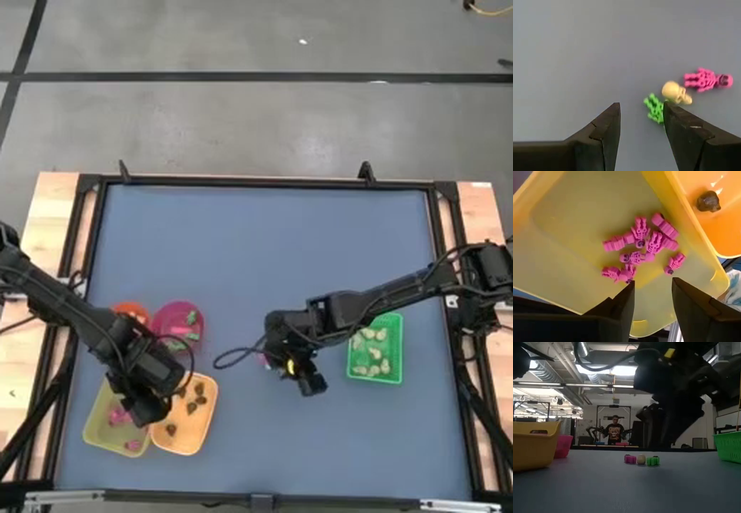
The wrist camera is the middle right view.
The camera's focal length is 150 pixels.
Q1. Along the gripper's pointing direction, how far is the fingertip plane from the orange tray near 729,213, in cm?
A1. About 7.6 centimetres along the axis.

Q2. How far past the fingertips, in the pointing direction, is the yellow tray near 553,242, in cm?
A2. The yellow tray near 553,242: 6.0 centimetres.

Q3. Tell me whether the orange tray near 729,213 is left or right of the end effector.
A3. Right!

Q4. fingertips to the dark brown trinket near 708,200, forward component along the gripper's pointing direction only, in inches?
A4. Approximately 2.6 inches.

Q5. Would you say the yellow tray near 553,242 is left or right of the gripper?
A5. I'm going with left.

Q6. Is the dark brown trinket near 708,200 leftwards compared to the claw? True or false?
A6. false

